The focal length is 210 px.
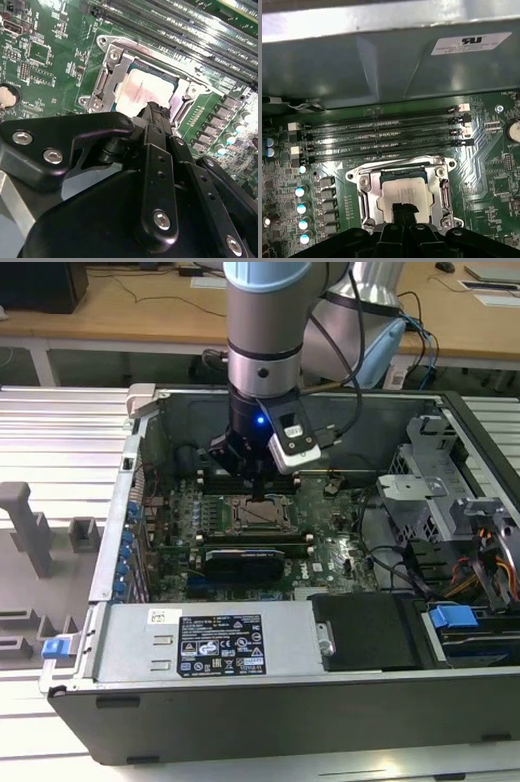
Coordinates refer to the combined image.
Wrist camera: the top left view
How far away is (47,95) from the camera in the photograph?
0.642ft

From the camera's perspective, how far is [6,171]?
70 millimetres

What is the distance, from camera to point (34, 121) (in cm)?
8.1

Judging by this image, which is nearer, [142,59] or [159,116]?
[159,116]

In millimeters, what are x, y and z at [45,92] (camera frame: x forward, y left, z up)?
(194, 75, 32)

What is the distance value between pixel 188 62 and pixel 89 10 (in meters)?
0.082

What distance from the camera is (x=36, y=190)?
69 mm

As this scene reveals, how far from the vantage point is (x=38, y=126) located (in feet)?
0.260

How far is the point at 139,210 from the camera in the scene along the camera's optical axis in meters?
0.064

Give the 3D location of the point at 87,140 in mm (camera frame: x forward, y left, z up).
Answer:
(91, 17, -5)

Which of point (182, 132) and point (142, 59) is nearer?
point (142, 59)

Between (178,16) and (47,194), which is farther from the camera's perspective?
(178,16)

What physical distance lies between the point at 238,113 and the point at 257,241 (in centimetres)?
13.2

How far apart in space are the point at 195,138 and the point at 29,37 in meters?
0.168

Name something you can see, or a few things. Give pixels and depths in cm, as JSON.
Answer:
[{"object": "cpu", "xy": [140, 88], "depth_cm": 17.5}, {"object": "cover", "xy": [120, 68], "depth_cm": 16.8}]

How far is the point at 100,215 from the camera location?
0.209 ft

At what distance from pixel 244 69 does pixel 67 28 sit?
141 mm

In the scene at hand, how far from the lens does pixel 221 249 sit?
61 millimetres
